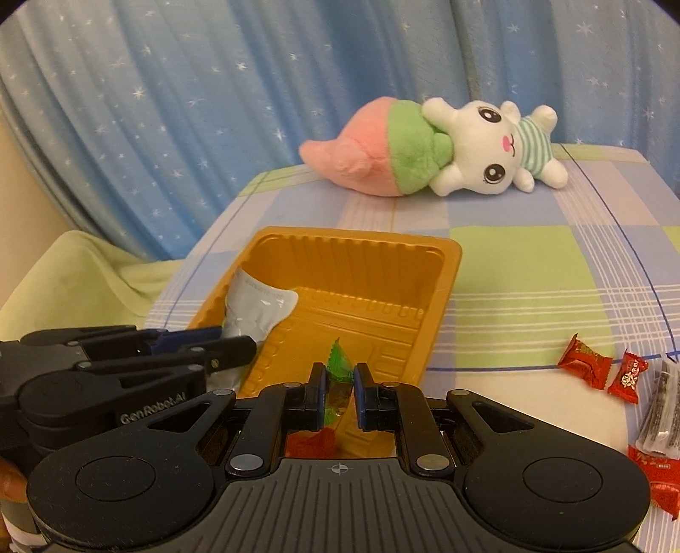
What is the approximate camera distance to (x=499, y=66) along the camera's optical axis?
1.271 ft

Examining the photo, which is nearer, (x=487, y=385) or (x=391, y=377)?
(x=487, y=385)

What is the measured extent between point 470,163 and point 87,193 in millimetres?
1221

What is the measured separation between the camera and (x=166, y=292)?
0.448m

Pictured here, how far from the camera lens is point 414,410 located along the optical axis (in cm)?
7.9

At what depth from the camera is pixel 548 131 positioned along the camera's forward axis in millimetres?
310

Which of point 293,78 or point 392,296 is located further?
point 293,78

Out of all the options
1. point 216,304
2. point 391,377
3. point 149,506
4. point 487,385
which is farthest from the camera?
point 216,304

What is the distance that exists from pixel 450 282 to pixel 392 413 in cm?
14.2

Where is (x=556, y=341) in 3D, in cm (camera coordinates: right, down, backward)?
(17.9, 3.8, -21.7)

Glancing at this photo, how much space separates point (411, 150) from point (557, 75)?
0.384 m

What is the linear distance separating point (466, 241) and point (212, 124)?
0.628 m

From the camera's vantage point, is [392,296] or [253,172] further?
[253,172]

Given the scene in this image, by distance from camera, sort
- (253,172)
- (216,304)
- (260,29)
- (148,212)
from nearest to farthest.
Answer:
(216,304) → (260,29) → (253,172) → (148,212)

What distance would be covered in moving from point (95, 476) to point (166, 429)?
2.8 centimetres

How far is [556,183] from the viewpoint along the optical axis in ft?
1.049

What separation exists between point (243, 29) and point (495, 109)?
48.4 centimetres

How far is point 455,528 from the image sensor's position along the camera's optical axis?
0.038 meters

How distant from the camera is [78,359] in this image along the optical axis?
11.8 cm

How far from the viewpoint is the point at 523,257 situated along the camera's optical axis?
0.282 meters

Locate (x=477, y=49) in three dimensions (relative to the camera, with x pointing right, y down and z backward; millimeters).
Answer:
(229, -404, -371)

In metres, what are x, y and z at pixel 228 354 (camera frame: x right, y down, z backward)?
(-0.066, 0.035, -0.177)

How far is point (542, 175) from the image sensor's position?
0.330 m
